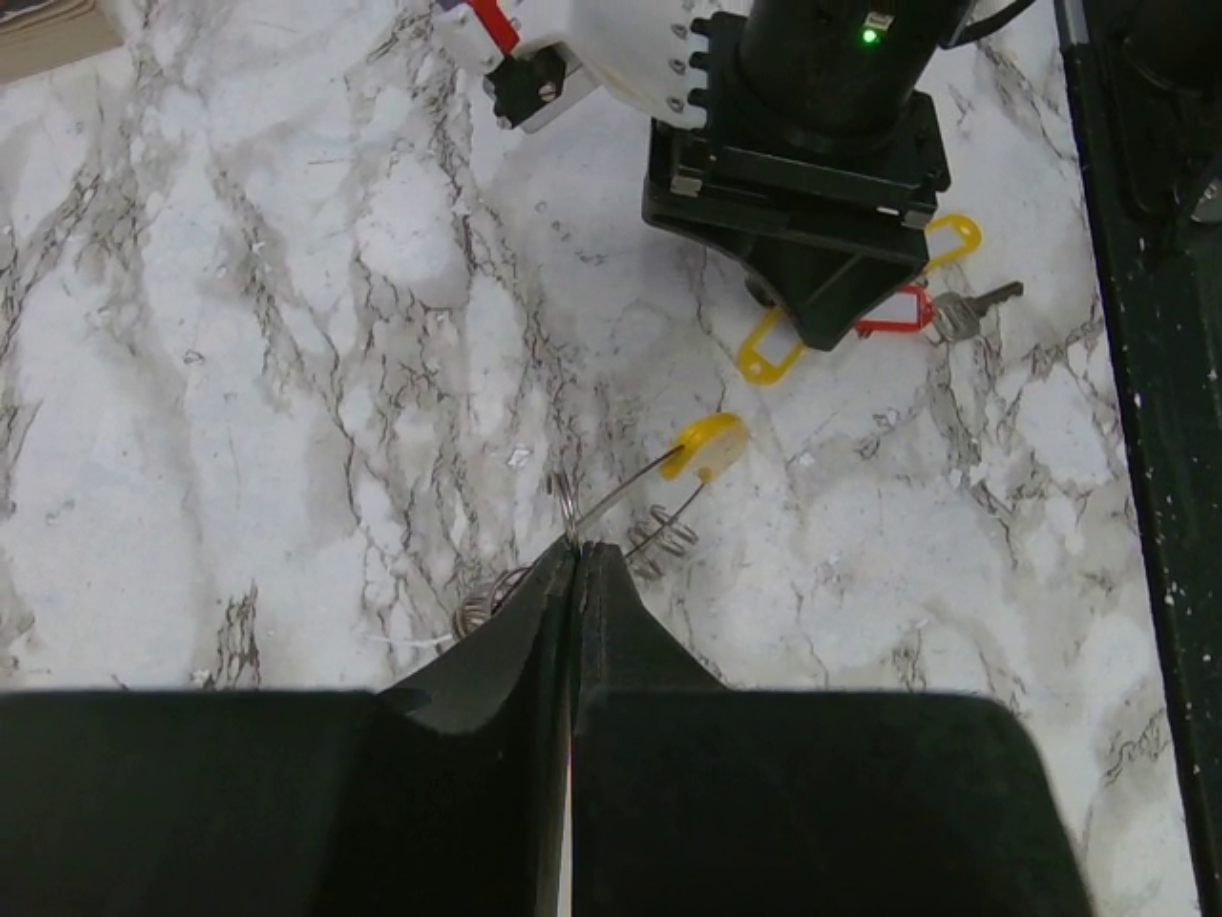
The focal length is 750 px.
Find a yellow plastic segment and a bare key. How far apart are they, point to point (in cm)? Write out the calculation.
Yellow plastic segment: at (711, 444), depth ≈ 32.0 cm
Bare key: at (957, 314), depth ≈ 34.7 cm
Gap across the image ≈ 13.4 cm
Depth gap = 34.7 − 32.0 = 2.7 cm
Straight-line distance = √(gap across the image² + depth gap²) = √(13.4² + 2.7²) = 13.7 cm
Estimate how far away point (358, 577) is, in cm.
29.6
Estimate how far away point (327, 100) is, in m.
0.353
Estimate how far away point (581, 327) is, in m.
0.332
